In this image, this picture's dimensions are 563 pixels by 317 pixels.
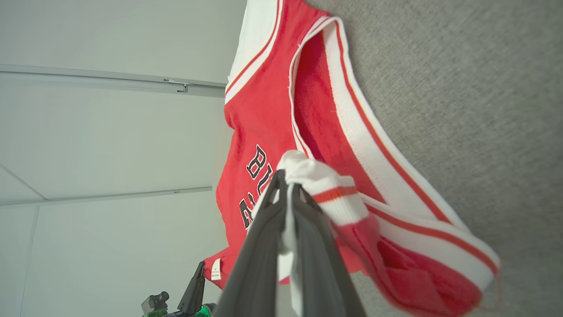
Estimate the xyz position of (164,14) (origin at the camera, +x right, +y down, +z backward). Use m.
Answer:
(-0.298, -0.356, -0.540)

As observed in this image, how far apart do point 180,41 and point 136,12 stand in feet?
0.409

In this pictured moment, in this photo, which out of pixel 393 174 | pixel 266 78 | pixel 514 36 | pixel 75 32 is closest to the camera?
pixel 514 36

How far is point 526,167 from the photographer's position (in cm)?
6.9

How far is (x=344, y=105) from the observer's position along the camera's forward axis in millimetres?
128

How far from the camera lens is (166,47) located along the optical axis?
61.3cm

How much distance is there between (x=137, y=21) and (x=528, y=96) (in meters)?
0.705

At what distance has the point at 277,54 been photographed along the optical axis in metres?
0.184

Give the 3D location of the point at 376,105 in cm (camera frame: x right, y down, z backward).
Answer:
(4.7, -2.5, -11.0)

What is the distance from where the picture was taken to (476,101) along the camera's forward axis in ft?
0.251

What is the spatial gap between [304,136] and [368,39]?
0.238ft

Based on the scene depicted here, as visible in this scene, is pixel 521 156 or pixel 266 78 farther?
pixel 266 78

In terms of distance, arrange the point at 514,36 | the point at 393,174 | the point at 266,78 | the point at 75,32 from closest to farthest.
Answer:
1. the point at 514,36
2. the point at 393,174
3. the point at 266,78
4. the point at 75,32

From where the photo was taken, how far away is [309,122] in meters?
0.157

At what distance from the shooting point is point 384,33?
0.327 ft

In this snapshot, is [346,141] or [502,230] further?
[346,141]

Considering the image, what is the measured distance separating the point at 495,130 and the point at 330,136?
8.0 cm

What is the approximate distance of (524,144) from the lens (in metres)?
0.068

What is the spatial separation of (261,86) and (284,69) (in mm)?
40

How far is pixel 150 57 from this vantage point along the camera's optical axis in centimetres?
61.7

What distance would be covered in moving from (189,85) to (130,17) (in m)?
0.261

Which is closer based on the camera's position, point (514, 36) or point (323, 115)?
point (514, 36)

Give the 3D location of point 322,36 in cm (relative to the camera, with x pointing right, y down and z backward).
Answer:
(2.5, -7.5, -13.6)
